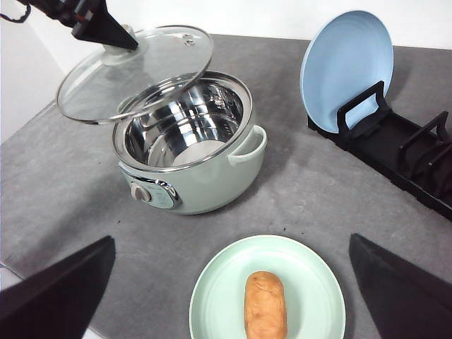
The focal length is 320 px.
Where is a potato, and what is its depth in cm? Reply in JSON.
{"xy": [265, 323], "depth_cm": 37.3}
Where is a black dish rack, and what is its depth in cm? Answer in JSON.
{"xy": [412, 155], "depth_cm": 51.8}
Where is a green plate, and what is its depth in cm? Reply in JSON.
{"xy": [314, 299], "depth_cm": 42.1}
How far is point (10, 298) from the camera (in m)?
0.077
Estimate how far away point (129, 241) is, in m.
0.550
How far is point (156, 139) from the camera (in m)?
0.603
